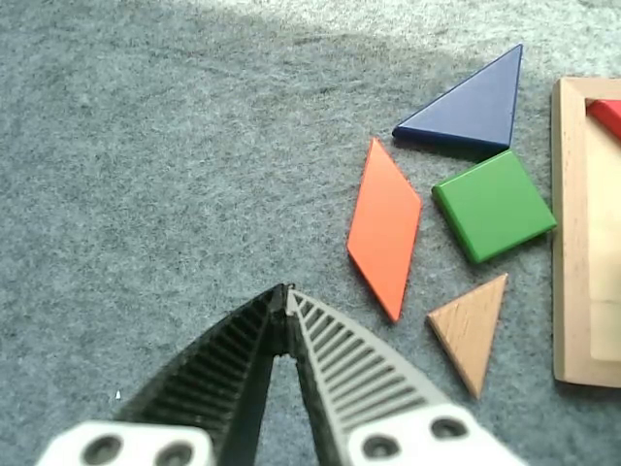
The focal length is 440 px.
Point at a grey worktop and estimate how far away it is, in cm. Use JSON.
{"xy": [147, 146], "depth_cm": 19.9}
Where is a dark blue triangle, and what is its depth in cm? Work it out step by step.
Location: (471, 102)
Edge pixels: (455, 87), (498, 151)
Size in pixels = sqrt((498 - 455)^2 + (151 - 87)^2) = 77 px
True size: about 3.2 cm
Distance from the camera = focal length * true size / size in pixels = 440 * 3.2 / 77 = 18.3 cm
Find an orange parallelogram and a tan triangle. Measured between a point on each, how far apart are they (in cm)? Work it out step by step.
Orange parallelogram: at (385, 228), depth: about 17.3 cm
Tan triangle: at (471, 331), depth: about 16.4 cm
Gap across the image: about 4.9 cm
Depth gap = 17.3 - 16.4 = 0.9 cm
Straight-line distance = sqrt(gap across the image^2 + depth gap^2) = sqrt(4.9^2 + 0.9^2) = 5.0 cm
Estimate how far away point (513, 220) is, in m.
0.170
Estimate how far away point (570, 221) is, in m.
0.169
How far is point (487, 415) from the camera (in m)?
0.167
